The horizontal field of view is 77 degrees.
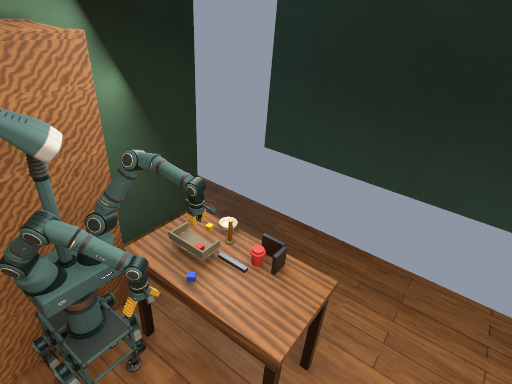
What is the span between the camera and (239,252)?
191.8 centimetres

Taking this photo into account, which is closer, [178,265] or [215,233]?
[178,265]

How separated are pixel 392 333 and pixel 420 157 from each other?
239.0 cm

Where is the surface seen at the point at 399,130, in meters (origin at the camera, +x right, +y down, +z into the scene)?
(1.797, -0.770, 4.008)

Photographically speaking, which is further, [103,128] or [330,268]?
[330,268]

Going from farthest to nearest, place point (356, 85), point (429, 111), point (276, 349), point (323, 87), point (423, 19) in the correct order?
point (323, 87) > point (356, 85) > point (429, 111) > point (423, 19) > point (276, 349)

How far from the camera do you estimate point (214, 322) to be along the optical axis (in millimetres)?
1564

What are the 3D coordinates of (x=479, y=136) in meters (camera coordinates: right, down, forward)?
(2.467, -0.613, 3.533)

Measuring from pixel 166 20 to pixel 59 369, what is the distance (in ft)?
8.18

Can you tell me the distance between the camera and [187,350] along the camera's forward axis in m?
2.19

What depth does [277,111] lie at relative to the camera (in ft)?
16.32

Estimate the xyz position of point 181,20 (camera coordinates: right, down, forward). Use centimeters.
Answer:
(-62.9, -144.7, 270.1)

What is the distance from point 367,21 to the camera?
3.77 m

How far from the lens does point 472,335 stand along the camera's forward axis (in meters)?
2.45

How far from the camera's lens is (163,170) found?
1.38 meters

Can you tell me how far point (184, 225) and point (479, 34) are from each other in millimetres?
3461

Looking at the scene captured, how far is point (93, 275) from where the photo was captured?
1.49 meters

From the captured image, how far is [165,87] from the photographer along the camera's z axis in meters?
2.81

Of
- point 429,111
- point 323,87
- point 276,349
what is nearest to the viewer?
point 276,349

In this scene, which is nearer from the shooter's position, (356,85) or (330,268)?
(330,268)

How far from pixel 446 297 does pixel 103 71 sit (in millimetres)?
3313

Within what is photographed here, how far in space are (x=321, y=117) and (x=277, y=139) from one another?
0.87 m

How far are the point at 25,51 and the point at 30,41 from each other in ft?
0.16
